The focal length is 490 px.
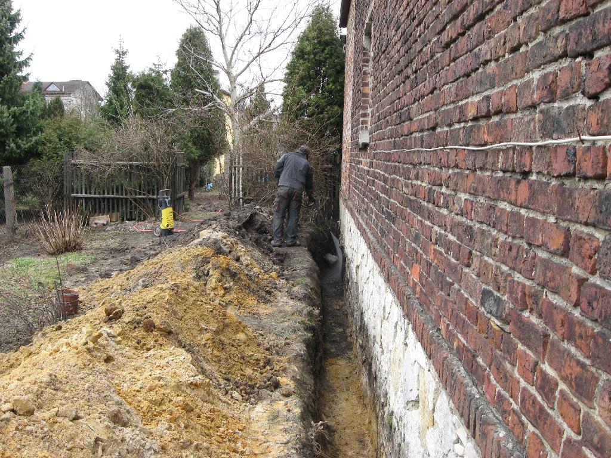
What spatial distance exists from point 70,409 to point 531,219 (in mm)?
2529

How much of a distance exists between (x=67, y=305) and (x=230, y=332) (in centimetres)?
197

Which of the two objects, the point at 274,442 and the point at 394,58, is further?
the point at 394,58

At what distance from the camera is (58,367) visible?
3.07 metres

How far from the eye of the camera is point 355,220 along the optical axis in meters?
7.48

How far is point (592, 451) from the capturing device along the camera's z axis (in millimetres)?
1168

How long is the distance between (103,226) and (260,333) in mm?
9589

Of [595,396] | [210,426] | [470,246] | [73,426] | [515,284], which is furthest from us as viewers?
[210,426]

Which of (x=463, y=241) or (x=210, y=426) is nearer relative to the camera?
(x=463, y=241)

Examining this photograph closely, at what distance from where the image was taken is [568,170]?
53.4 inches

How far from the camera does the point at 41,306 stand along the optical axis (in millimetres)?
5578

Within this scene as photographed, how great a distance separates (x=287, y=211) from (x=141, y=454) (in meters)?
8.32

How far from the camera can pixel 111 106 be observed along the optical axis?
2283 cm

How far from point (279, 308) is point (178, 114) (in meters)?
15.1

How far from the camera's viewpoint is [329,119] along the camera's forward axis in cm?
1406

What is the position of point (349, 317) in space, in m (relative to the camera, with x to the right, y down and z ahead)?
(0.67, 1.34, 7.48)

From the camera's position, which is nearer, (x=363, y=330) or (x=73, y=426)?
(x=73, y=426)

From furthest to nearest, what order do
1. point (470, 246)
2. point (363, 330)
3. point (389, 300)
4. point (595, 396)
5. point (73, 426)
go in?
point (363, 330) → point (389, 300) → point (73, 426) → point (470, 246) → point (595, 396)

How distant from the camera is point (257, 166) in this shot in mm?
12602

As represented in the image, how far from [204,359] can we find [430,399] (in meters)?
2.22

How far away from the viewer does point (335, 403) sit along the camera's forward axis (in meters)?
5.34

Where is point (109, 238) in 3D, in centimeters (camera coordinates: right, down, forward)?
(-473, 22, 1191)

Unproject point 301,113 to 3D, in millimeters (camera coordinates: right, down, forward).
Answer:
(-114, -3399, 14531)
